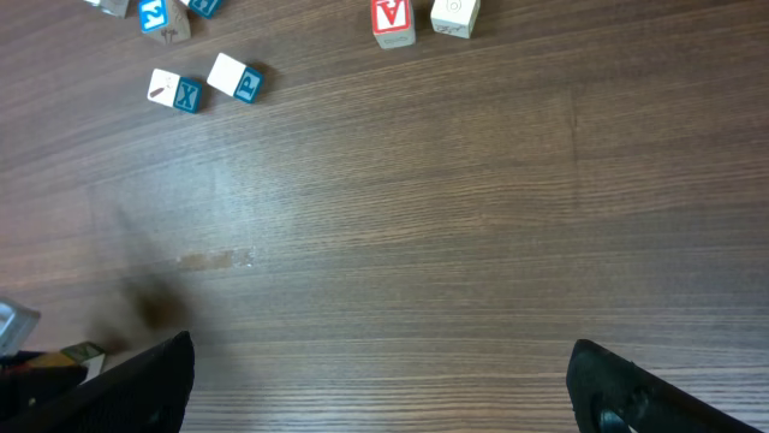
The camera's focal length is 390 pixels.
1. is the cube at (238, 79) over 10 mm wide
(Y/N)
Y
